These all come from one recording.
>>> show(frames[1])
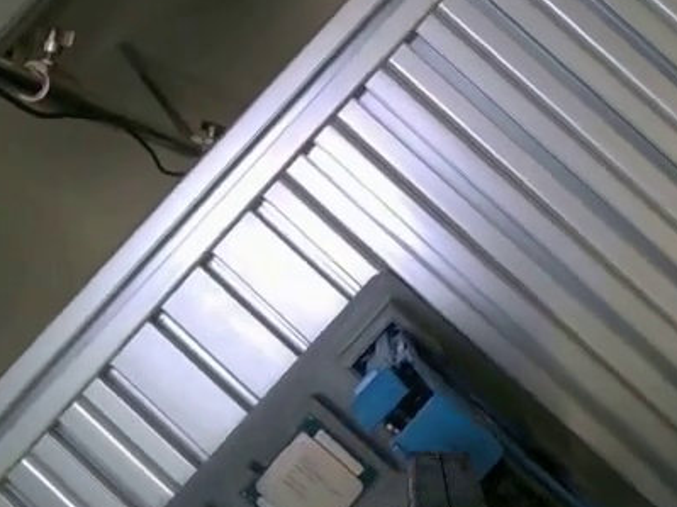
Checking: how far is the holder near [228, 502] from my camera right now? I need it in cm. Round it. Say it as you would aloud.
thirty-five centimetres
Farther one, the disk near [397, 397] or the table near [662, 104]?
the table
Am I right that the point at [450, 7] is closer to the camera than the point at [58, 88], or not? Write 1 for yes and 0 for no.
1
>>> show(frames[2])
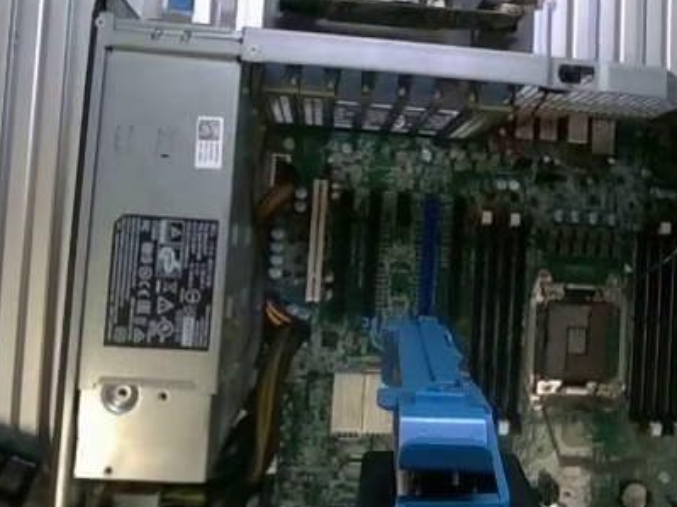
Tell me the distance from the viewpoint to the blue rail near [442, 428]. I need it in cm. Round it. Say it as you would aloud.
twelve centimetres
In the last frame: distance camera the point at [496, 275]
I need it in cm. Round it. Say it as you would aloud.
forty-eight centimetres
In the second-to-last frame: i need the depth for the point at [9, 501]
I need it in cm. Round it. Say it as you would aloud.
thirty-seven centimetres
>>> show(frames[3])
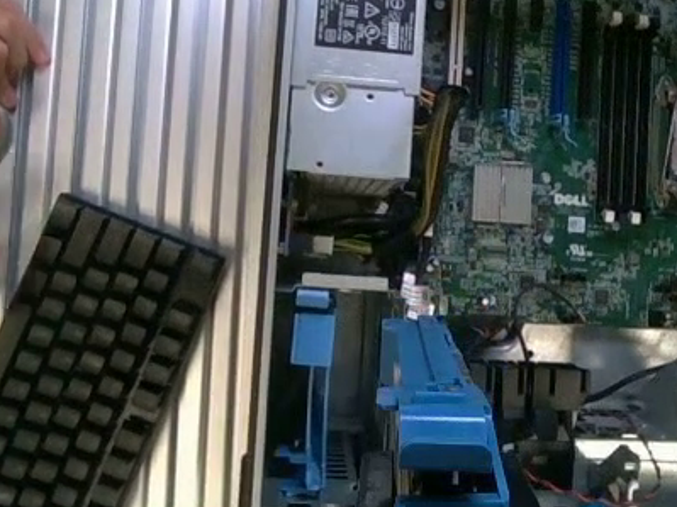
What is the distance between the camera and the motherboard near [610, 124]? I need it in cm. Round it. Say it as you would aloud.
forty-eight centimetres
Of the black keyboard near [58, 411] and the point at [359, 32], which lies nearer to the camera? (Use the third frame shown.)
the point at [359, 32]
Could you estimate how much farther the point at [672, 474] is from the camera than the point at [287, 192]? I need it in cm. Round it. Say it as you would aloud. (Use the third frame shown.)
six centimetres
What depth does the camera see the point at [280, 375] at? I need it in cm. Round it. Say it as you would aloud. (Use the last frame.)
thirty-eight centimetres
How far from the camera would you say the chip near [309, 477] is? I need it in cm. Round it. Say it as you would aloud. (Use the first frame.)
thirty-three centimetres
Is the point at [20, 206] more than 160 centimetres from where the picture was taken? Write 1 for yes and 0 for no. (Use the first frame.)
0
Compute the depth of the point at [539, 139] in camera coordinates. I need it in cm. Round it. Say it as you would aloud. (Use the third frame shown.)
forty-eight centimetres
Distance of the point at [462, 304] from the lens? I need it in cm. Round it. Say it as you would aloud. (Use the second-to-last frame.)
forty-eight centimetres
